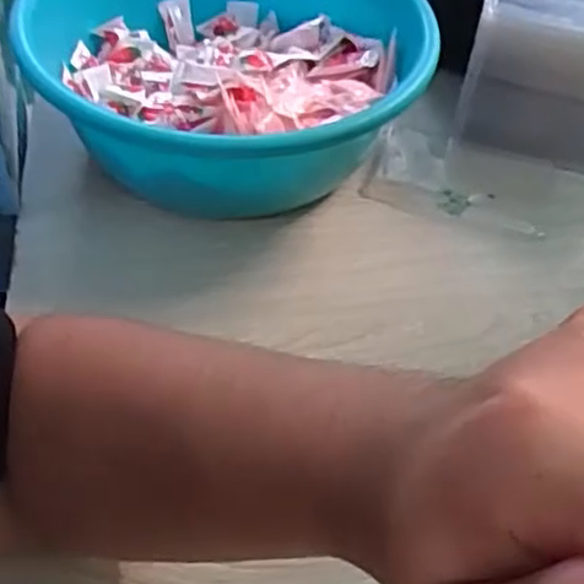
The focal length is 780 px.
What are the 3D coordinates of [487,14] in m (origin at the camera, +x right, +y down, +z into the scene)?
(0.137, -0.195, 0.532)

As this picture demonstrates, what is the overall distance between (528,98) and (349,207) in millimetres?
157

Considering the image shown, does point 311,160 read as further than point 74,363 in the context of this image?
Yes

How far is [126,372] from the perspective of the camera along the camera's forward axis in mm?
302

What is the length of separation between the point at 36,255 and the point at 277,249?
160 mm

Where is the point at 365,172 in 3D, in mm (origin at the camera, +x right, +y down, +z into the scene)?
(54, -89, 571)

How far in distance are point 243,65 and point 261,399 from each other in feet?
1.212

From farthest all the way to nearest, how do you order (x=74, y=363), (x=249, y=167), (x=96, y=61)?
(x=96, y=61), (x=249, y=167), (x=74, y=363)

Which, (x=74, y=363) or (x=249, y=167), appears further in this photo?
(x=249, y=167)

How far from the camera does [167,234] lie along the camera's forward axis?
54.5cm

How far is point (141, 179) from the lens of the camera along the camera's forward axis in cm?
51.3

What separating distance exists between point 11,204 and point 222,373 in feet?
1.035

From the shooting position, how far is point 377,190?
22.52 inches

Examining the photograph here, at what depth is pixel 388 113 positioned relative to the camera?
46.8cm

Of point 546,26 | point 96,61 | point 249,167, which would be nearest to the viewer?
point 249,167

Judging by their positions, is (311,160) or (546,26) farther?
(546,26)

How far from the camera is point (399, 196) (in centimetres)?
57.3

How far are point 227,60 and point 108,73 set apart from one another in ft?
0.291

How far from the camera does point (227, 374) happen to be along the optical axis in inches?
10.49

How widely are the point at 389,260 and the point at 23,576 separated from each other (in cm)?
29.3

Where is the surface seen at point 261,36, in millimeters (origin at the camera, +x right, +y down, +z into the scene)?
(-24, -203, 613)

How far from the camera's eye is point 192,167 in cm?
46.7

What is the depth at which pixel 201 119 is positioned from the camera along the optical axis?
1.656 ft
